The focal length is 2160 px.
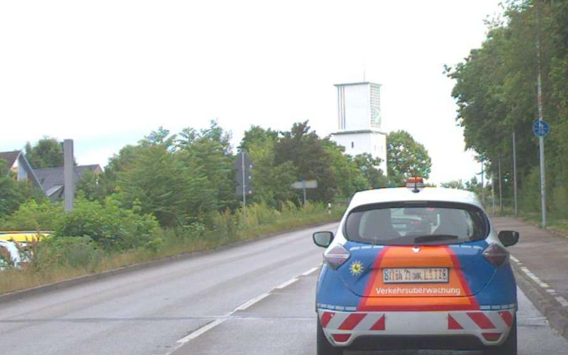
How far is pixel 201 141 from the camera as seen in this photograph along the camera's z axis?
65.4 metres

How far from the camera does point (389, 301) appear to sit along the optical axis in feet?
56.7

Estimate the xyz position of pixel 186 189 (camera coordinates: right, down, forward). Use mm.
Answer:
(-2651, 314, 59109)

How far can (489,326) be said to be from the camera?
17.1 metres

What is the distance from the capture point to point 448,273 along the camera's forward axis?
1724cm

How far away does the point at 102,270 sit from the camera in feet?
130

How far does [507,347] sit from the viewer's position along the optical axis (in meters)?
17.2

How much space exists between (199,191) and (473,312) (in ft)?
141

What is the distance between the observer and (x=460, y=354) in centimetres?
1724

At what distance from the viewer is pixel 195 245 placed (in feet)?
176

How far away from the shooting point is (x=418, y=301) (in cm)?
1724

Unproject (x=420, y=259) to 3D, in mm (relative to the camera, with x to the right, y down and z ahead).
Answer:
(1089, 650, 17204)

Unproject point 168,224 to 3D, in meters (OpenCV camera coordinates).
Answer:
(-2.66, 1.07, 49.63)
